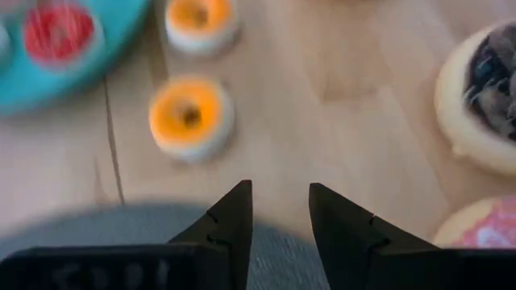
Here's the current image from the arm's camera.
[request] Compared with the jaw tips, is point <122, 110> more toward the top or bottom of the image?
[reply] Point <122, 110> is closer to the top edge than the jaw tips.
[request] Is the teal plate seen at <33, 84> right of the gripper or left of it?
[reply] From what I can see, left.
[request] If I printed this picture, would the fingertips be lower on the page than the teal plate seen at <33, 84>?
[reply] Yes.
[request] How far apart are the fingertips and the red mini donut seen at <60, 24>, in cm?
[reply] The gap is 20.4 cm.
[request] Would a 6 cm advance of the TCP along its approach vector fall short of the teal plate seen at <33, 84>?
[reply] Yes
